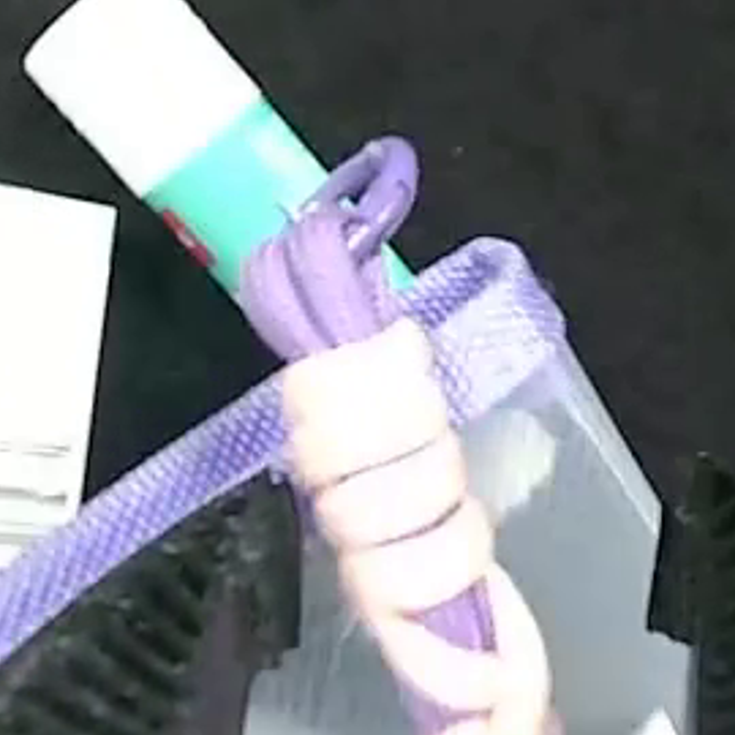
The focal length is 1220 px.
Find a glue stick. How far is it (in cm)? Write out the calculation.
Location: (167, 96)
Opposite edges: (121, 177), (243, 68)
Span in pixels = sqrt((243 - 121)**2 + (177 - 68)**2) = 164 px
Real span ~ 2.0 cm
Depth = focal length * real span / span in pixels = 1220 * 2.0 / 164 = 14.9 cm
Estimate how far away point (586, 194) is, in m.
0.171
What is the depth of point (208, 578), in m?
0.115
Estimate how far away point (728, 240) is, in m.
0.176
